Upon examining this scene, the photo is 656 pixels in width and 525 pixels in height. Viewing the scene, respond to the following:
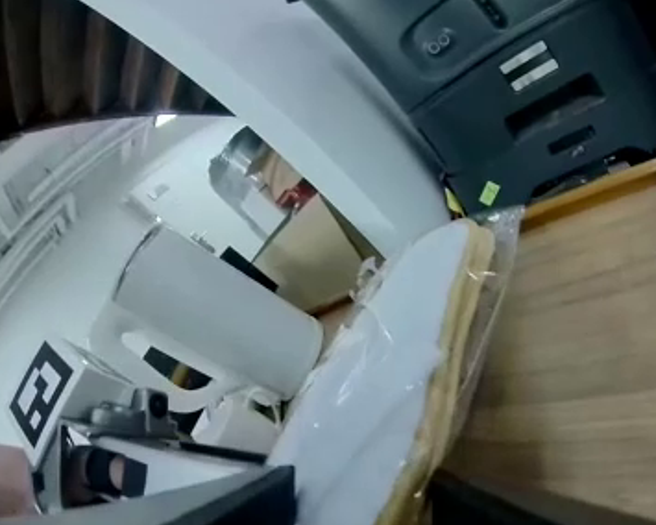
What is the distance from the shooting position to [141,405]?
0.167 meters

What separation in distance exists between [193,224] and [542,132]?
11.562 ft

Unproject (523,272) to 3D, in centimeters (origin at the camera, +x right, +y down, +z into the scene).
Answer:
(13.8, 0.1, 17.3)

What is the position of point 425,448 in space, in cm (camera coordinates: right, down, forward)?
(3.0, 5.7, 7.1)

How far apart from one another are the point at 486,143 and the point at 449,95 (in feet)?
0.419

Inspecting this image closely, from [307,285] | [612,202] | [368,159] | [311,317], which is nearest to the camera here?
[612,202]

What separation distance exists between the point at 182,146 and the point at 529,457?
438.8 cm

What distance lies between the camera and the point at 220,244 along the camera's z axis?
342.7 cm

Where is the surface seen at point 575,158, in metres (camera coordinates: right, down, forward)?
(0.498, -0.255, 0.467)

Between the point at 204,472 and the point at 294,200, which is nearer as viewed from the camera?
the point at 204,472

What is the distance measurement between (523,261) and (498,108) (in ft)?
1.615

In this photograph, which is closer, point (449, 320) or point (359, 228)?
point (449, 320)

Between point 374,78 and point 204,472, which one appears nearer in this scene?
point 204,472

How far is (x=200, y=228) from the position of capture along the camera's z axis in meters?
3.383

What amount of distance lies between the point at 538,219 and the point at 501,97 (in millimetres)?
458

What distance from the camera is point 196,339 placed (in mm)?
309

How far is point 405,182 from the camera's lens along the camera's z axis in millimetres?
808

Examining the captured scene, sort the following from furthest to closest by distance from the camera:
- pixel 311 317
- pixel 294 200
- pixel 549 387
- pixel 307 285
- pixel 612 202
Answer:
pixel 294 200 → pixel 307 285 → pixel 311 317 → pixel 612 202 → pixel 549 387

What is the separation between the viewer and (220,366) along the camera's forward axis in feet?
1.043

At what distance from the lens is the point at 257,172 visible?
4.549ft

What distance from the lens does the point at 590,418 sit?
80mm

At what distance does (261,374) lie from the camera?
0.328m

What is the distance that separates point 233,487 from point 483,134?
2.281ft
